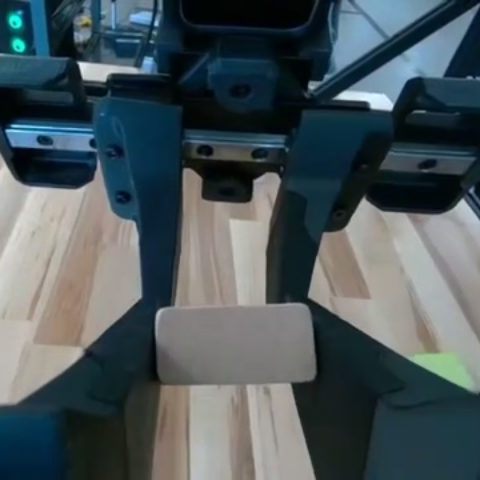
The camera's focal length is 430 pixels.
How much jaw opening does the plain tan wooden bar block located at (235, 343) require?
0.015 meters

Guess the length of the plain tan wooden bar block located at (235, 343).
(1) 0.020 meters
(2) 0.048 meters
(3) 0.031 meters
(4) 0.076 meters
(3) 0.031 meters

